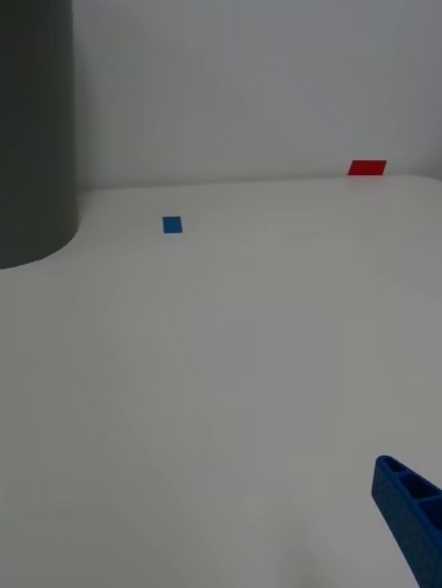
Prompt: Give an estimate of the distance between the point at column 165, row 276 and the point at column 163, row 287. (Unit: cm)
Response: 1.8 centimetres or so.

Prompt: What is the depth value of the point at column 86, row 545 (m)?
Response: It's roughly 0.258 metres from the lens.

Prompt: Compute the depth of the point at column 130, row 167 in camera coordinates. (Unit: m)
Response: 0.633 metres or so.

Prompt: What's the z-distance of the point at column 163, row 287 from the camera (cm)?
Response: Approximately 46.0 centimetres.

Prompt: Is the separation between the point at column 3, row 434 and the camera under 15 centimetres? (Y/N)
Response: N.

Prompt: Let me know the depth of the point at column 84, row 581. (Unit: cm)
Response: The depth is 24.3 centimetres.

